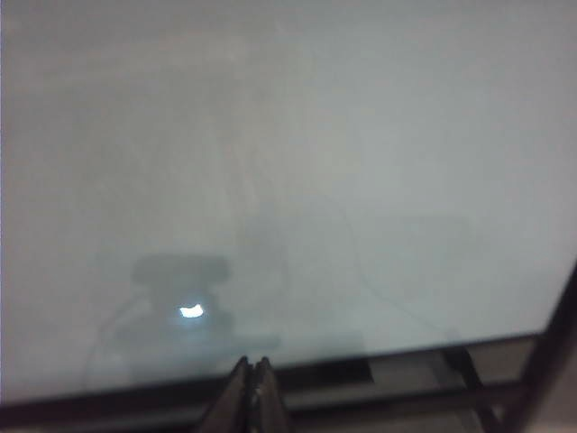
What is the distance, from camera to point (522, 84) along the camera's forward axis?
0.972ft

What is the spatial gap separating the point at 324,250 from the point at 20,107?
0.815 feet

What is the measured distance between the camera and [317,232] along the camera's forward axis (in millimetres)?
354

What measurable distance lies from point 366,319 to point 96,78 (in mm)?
334

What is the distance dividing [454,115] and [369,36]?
91 millimetres

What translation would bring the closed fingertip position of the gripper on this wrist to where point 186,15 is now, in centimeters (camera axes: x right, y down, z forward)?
(-5.4, -15.4, 14.5)

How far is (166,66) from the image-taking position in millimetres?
256

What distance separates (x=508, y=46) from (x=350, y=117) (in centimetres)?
11.5

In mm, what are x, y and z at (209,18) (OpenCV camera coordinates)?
(-50, -116, 243)

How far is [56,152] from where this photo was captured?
281mm

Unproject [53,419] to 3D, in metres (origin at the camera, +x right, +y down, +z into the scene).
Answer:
(-0.259, 0.220, 0.442)

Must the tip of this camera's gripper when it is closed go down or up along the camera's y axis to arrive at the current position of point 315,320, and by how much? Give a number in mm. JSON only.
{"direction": "down", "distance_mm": 72}

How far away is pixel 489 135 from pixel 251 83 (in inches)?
7.32

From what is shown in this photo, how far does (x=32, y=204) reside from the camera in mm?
302

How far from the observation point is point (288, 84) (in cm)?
27.2

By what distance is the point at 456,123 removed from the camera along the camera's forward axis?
30.7 centimetres

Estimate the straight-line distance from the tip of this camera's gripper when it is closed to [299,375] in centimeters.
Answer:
41.3

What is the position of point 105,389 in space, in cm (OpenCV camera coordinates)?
(-20.4, 18.9, 44.7)

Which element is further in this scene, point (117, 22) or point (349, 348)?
point (349, 348)

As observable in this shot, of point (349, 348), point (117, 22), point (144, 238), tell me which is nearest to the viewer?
point (117, 22)

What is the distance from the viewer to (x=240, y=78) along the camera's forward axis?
266 mm

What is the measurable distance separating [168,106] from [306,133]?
0.096 meters

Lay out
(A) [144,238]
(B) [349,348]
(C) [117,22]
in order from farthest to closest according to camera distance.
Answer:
(B) [349,348]
(A) [144,238]
(C) [117,22]

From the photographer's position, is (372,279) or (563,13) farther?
(372,279)

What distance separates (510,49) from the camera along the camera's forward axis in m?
0.279

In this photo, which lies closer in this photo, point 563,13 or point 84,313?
point 563,13

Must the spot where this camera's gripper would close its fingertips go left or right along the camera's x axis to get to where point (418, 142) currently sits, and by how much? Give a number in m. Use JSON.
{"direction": "right", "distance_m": 0.104}
